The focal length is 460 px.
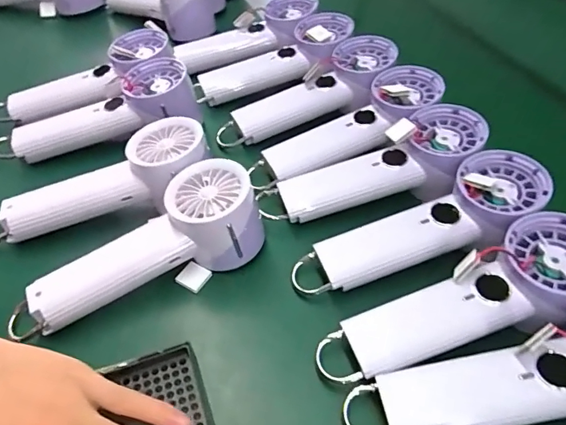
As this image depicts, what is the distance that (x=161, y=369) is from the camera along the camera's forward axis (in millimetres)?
290

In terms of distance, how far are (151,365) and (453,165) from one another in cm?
26.8

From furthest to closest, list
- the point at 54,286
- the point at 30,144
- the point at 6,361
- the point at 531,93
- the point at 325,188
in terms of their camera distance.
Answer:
the point at 531,93
the point at 30,144
the point at 325,188
the point at 54,286
the point at 6,361

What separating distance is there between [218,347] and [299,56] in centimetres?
32.0

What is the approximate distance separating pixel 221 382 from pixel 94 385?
0.09m

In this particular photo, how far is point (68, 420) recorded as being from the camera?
23.5cm

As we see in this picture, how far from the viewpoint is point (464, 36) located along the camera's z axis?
0.59 meters

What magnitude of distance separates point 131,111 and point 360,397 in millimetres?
321

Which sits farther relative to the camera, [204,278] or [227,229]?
[204,278]

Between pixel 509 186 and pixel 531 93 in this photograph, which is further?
pixel 531 93

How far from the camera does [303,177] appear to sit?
39.5 cm

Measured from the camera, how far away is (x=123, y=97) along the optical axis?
0.43 meters

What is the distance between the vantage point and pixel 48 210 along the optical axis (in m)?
0.37

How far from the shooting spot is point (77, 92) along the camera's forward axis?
1.532 ft

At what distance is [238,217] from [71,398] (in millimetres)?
149

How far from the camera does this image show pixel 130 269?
317mm

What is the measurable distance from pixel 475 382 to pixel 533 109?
0.40 metres

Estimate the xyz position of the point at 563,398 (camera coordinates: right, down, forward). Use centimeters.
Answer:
(15.5, 10.3, 25.6)

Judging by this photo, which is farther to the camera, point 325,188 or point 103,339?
point 325,188

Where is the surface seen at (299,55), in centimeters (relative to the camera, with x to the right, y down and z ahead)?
(1.8, -17.1, 49.7)

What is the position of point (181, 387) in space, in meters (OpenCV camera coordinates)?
(-0.063, 0.108, 0.283)

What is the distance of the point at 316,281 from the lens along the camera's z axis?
352 mm

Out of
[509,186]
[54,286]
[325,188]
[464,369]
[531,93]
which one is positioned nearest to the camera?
[464,369]
